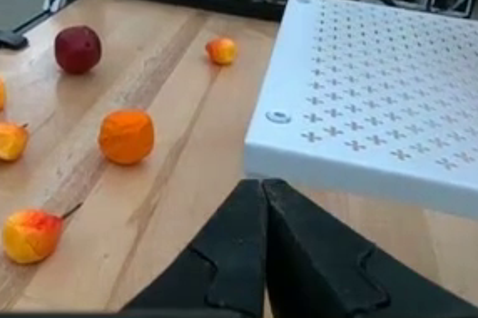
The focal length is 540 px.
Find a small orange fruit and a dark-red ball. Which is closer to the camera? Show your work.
Small orange fruit: at (127, 133), depth ≈ 39.4 cm
Dark-red ball: at (79, 49), depth ≈ 52.6 cm
Compare the depths: 39.4 < 52.6
Closer: small orange fruit
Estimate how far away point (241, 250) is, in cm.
7.3
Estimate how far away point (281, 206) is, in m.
0.089
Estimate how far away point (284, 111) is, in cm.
21.1
